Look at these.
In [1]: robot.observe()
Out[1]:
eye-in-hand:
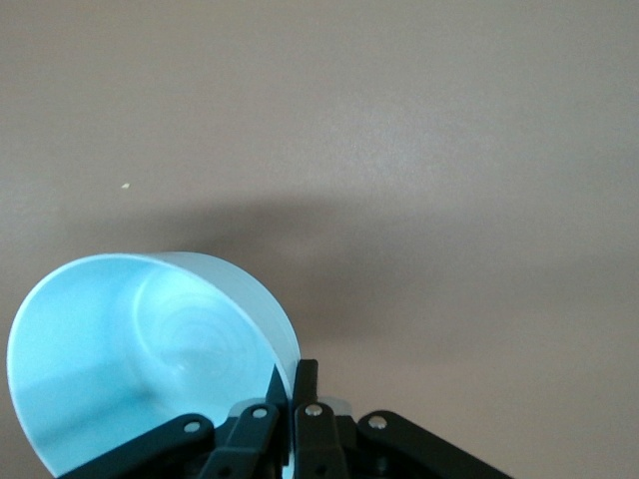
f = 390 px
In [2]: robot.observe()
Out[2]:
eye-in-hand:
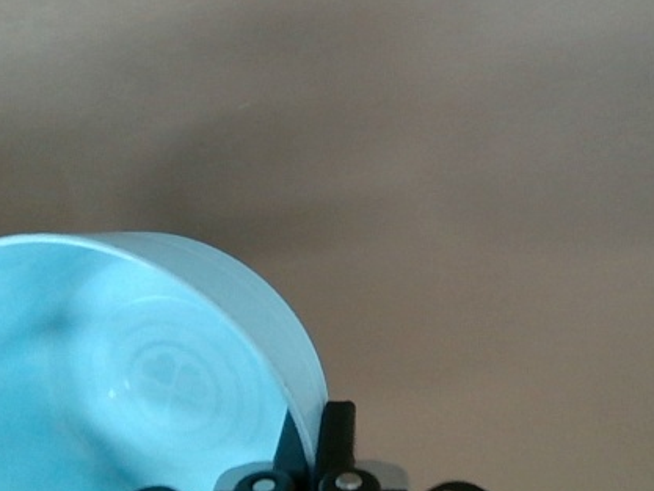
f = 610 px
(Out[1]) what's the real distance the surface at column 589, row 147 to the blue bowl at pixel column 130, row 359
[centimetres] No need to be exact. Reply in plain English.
It's about 34 centimeters.
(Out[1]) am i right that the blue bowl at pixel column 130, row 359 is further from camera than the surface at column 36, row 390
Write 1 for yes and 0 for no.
1
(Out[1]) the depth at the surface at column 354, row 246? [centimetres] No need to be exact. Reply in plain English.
I'd say 31 centimeters.
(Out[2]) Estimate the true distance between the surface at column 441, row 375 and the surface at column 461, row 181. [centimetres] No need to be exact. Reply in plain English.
I'd say 14 centimeters.
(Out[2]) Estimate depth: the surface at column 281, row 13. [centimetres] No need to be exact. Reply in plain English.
Approximately 32 centimeters.
